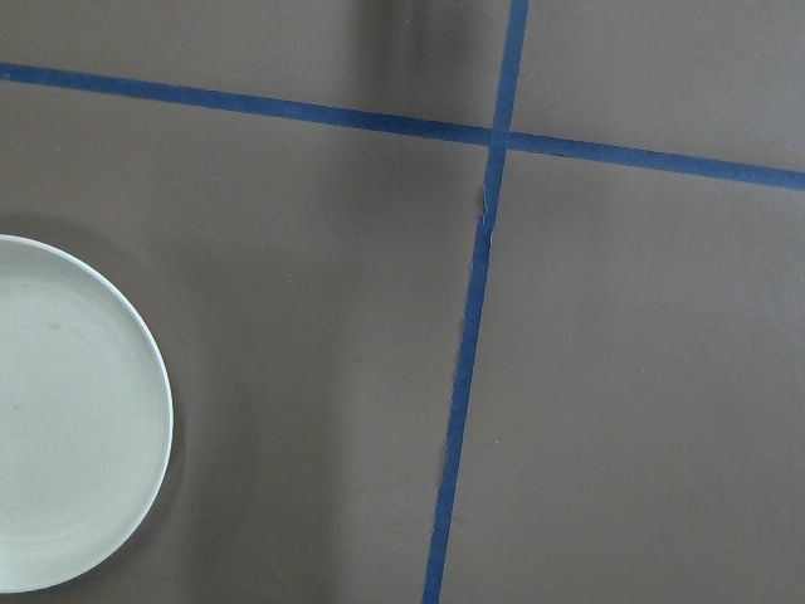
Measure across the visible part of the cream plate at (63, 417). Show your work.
Real size ≈ 18.0 cm
Edge pixels: (86, 264), (86, 571)
Size in the image = 571 − 264 = 307 px
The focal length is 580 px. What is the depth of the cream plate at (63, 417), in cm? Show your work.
Distance = focal length × real size / size in the image = 580 × 18.0 / 307 = 34.0 cm
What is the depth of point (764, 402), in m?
0.34
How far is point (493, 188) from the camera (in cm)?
33.8
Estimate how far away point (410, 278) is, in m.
0.34
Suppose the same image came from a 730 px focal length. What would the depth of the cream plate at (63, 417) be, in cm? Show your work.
Distance = focal length × real size / size in the image = 730 × 18.0 / 307 = 42.8 cm
